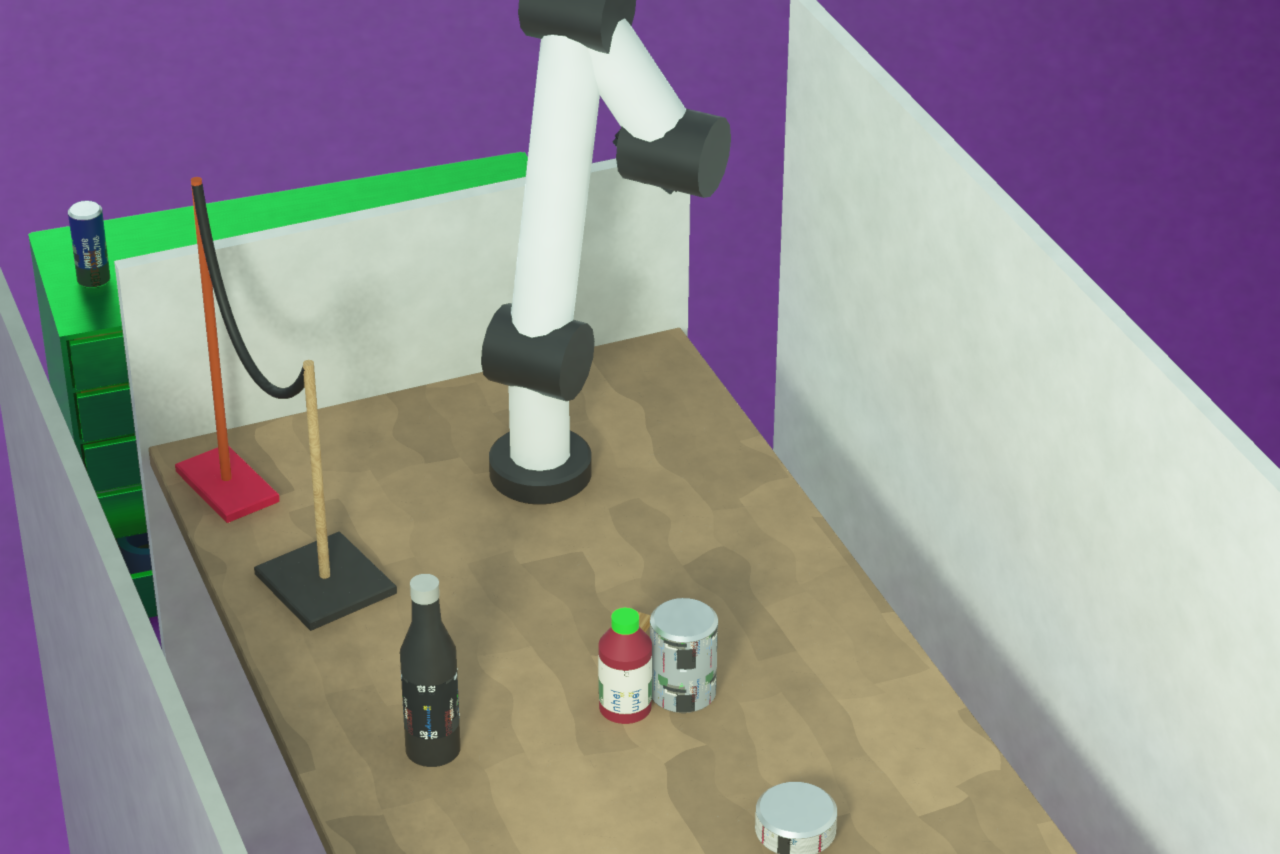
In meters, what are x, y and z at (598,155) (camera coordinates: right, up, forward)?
(-0.085, 0.557, 5.863)

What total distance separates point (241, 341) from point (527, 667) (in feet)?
1.65

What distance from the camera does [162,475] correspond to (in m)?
3.51

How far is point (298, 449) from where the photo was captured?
11.656ft

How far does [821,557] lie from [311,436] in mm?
626

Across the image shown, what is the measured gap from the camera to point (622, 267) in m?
3.69

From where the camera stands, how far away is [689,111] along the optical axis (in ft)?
10.82

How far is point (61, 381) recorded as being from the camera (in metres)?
4.55

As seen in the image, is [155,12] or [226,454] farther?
[155,12]

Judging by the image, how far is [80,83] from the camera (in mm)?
6100

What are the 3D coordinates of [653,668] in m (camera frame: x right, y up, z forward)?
(0.015, -0.265, 3.139)

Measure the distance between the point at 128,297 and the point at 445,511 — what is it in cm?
45.8

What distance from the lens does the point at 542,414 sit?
11.196 feet

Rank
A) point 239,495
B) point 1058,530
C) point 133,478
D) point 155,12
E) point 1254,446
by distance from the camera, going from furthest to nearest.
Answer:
point 155,12 → point 133,478 → point 239,495 → point 1058,530 → point 1254,446

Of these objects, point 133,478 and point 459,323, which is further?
point 133,478

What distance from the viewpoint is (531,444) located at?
344.0cm

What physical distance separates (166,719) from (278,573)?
25.44 inches
